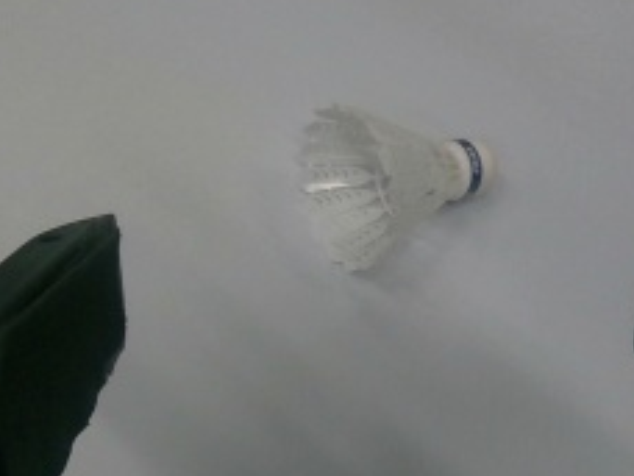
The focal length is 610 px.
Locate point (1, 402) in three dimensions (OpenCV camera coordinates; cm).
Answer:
(-3.2, 1.7, 6.1)

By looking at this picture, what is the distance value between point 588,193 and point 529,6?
125 millimetres

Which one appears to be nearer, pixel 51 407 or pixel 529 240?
pixel 51 407

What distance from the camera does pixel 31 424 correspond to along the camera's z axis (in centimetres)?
6.7

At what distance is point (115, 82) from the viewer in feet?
0.94

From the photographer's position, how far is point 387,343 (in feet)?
0.76

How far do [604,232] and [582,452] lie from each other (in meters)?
0.10

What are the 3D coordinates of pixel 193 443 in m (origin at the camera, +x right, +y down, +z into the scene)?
(-0.043, 0.071, 0.210)

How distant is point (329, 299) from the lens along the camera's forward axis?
24.0 cm

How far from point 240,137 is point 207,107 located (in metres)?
0.02

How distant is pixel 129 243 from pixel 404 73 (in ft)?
0.52

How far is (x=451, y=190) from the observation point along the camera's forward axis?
0.807 ft

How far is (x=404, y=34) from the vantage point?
0.32m

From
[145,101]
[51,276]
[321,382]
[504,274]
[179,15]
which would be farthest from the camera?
[179,15]

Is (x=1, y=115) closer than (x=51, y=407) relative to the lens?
No

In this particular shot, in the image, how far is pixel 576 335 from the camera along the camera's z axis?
241 millimetres

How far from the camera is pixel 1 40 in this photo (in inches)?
11.61

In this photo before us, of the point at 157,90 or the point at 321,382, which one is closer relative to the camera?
the point at 321,382

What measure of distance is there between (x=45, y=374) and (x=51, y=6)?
0.970 ft

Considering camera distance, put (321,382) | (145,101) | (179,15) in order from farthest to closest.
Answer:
(179,15) > (145,101) > (321,382)

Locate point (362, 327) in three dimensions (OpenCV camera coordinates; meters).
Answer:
(0.018, 0.034, 0.235)

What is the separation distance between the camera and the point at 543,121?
29.4cm

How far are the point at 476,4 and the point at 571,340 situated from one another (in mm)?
196
